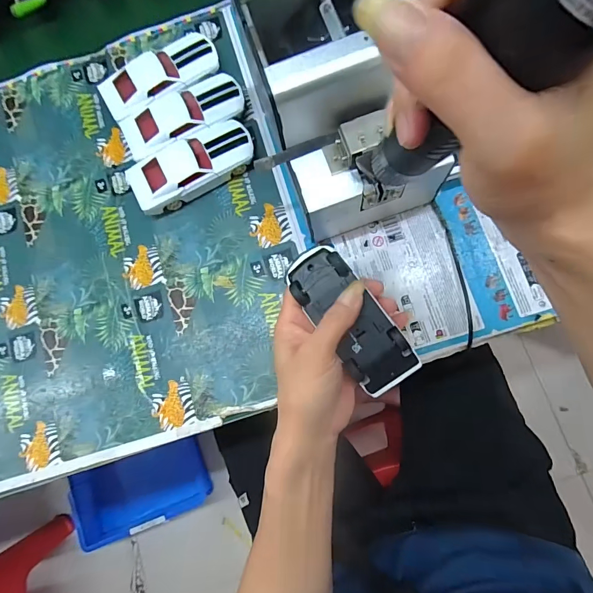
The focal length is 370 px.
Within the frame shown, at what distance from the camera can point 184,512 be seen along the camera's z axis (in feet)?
3.327

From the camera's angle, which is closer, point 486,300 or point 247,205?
point 486,300

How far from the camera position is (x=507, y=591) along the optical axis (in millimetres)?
329

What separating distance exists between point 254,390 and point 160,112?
0.296 meters

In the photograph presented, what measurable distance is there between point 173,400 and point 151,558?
99.8 cm

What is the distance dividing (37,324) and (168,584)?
103.9cm

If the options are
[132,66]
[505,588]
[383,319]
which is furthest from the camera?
[132,66]

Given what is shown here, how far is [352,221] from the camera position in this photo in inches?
14.20

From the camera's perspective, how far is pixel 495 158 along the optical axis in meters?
0.118

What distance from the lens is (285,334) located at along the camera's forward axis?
11.70 inches

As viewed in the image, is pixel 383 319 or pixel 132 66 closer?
pixel 383 319

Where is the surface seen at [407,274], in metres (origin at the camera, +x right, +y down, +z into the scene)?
(0.108, -0.022, 0.354)

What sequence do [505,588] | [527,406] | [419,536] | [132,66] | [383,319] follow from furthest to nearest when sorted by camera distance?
[527,406]
[419,536]
[132,66]
[505,588]
[383,319]

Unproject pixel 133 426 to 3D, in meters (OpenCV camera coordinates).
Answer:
(-0.160, 0.127, 0.358)

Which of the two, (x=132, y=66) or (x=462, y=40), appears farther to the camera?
(x=132, y=66)

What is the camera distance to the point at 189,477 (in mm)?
1052

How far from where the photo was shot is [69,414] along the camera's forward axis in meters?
0.368

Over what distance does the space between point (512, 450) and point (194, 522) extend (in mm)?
930

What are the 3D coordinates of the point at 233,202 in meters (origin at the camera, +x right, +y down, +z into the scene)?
(-0.066, -0.099, 0.384)

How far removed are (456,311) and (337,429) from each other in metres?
0.156

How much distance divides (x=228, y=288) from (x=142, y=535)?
1.046 metres

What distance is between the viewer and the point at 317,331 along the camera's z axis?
0.276 metres

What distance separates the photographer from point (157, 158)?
0.361m
